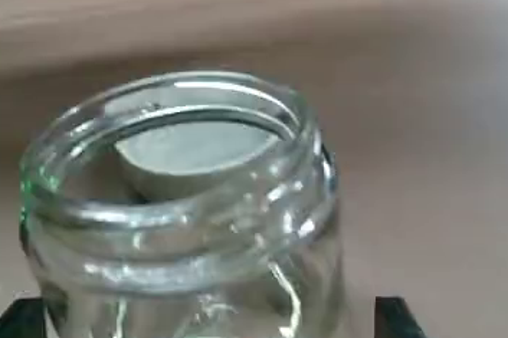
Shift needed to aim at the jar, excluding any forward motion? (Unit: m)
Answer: 0.006 meters left / 0.002 meters up
